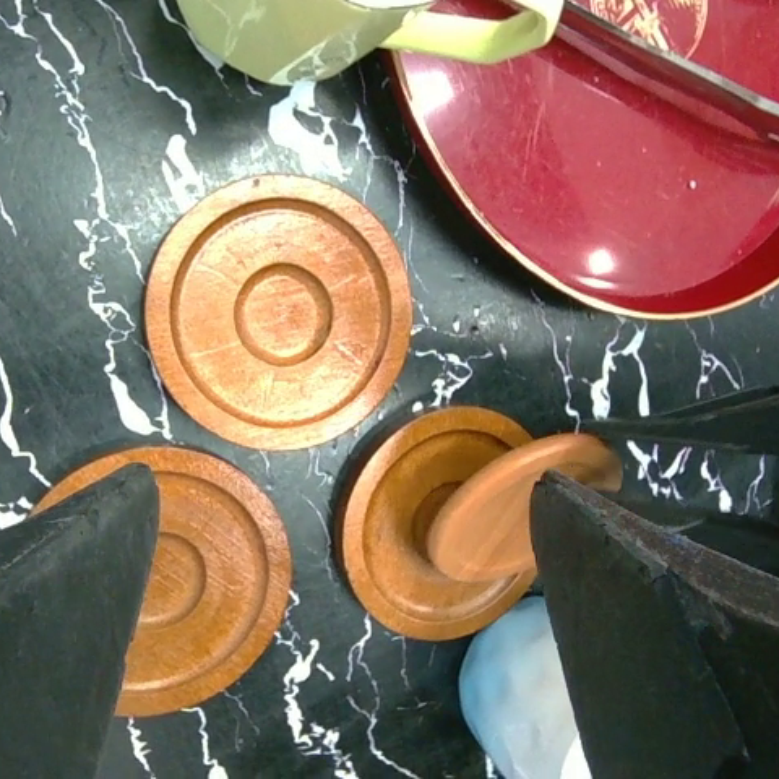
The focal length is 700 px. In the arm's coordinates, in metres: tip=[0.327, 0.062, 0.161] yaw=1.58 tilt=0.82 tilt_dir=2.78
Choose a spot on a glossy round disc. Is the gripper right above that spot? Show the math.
Glossy round disc: at (276, 291)
Going straight down, the gripper lands at: (219, 398)
Error right in the picture ~ 0.024 m
Error up in the picture ~ 0.042 m
Picture right, in the arm's axes = (cos(yaw), sin(yaw)) = (cos(1.58), sin(1.58)) = (-0.009, 1.000)
Picture up, in the arm's axes = (-sin(yaw), cos(yaw)) = (-1.000, -0.009)
Move = error right * picture right + error up * picture up = 0.024 * (-0.009, 1.000) + 0.042 * (-1.000, -0.009) = (-0.042, 0.024) m
Target = tip + move = (0.327, 0.062) + (-0.042, 0.024) = (0.285, 0.086) m
Distance to move = sqrt((-0.042)**2 + 0.024**2) = 0.048 m
Lined up (within 0.02 m)? 0.048 >= 0.02, so no
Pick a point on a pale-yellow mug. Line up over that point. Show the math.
Pale-yellow mug: at (291, 41)
Going straight down, the gripper lands at: (219, 398)
Error right in the picture ~ 0.011 m
Error up in the picture ~ 0.114 m
Picture right, in the arm's axes = (cos(yaw), sin(yaw)) = (cos(1.58), sin(1.58)) = (-0.009, 1.000)
Picture up, in the arm's axes = (-sin(yaw), cos(yaw)) = (-1.000, -0.009)
Move = error right * picture right + error up * picture up = 0.011 * (-0.009, 1.000) + 0.114 * (-1.000, -0.009) = (-0.114, 0.010) m
Target = tip + move = (0.327, 0.062) + (-0.114, 0.010) = (0.213, 0.072) m
Distance to move = sqrt((-0.114)**2 + 0.010**2) = 0.114 m
Lined up to begin with (within 0.02 m)? 0.114 >= 0.02, so no
